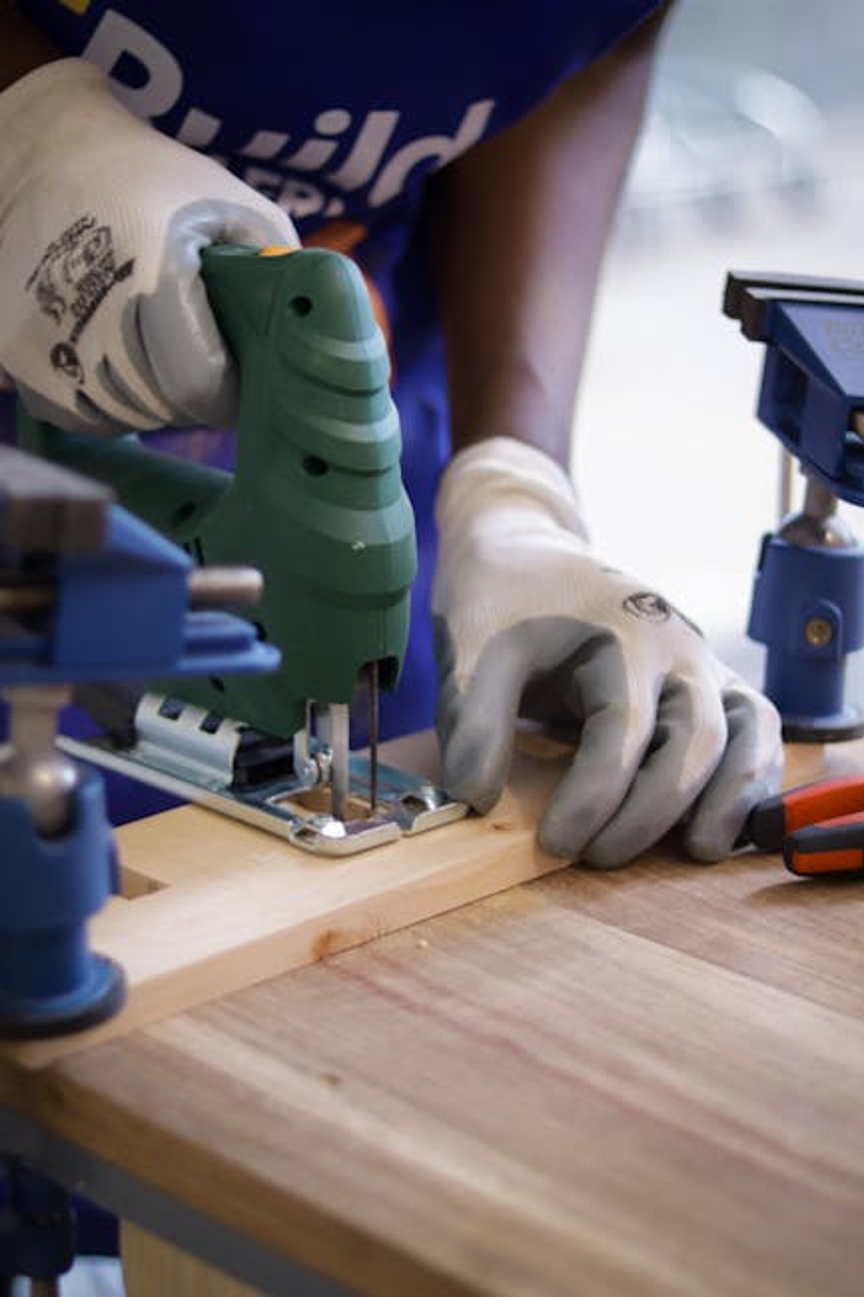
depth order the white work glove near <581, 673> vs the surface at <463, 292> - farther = surface at <463, 292>
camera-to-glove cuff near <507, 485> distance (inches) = 44
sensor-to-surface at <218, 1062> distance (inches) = 31
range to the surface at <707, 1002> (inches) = 33
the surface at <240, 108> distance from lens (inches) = 42
